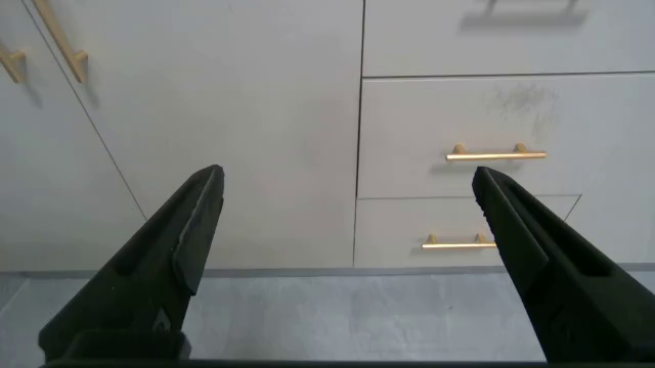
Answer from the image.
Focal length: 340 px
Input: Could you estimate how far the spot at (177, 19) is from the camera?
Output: 413 millimeters
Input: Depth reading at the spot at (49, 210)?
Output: 663 millimeters
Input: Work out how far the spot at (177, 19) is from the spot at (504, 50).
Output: 418 millimeters
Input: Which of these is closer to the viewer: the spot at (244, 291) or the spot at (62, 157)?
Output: The spot at (62, 157)
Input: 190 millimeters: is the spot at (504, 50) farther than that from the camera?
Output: Yep
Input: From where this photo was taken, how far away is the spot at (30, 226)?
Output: 699 millimeters
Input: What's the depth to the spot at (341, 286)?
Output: 770 millimeters
